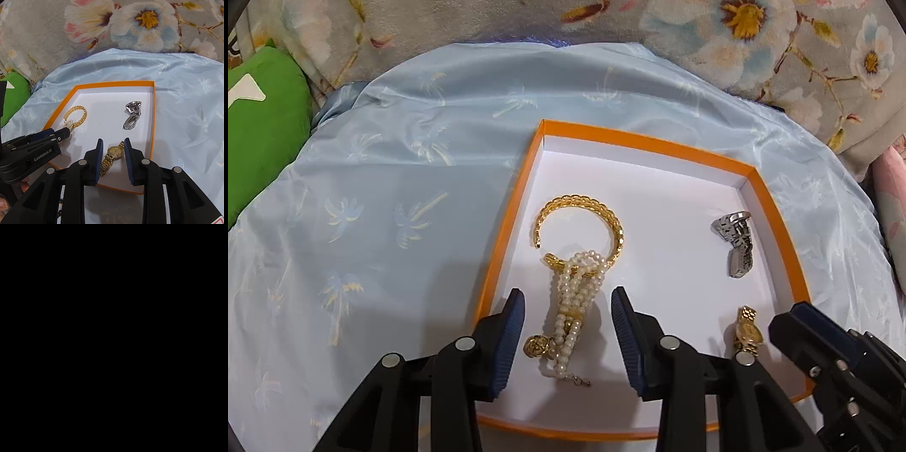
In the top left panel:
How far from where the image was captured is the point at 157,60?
225 mm

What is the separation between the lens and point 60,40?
0.942 ft

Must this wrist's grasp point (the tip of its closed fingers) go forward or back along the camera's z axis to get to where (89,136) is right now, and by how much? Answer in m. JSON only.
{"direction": "forward", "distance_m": 0.061}

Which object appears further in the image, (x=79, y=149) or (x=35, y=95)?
(x=35, y=95)

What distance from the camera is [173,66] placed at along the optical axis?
22.2cm

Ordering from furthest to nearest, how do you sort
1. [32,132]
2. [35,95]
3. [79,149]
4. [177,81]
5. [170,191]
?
[35,95]
[32,132]
[177,81]
[79,149]
[170,191]

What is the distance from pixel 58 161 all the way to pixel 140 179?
0.16 m

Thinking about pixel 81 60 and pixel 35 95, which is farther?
pixel 35 95

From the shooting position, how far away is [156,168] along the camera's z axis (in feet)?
0.22

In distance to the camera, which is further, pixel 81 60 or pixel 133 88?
pixel 81 60

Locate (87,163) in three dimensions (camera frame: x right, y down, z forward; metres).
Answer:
(-0.019, 0.040, 0.076)

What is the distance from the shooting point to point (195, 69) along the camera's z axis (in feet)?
0.67

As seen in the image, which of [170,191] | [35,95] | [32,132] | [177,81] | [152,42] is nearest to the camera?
[170,191]

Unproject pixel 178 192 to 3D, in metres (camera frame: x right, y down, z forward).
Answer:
(0.041, 0.049, 0.042)

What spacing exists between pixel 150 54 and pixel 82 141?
277mm

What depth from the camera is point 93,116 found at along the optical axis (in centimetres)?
22.2

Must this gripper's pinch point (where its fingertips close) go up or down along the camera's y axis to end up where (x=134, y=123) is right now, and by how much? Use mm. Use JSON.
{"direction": "up", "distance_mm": 22}

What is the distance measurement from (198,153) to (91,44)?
400 mm

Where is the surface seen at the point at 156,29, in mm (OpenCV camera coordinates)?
(131, -247, 225)

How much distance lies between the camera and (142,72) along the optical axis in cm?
23.7

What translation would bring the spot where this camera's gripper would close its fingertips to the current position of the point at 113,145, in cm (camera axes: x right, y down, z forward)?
(0.0, 1.2, 3.7)

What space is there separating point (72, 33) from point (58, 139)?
1.084ft

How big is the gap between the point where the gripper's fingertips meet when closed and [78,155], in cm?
7.8

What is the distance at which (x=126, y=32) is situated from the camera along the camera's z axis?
10.16 inches

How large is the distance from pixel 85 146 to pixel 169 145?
13.7 cm

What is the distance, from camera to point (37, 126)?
0.25 metres

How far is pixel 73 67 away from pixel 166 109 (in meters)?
0.28
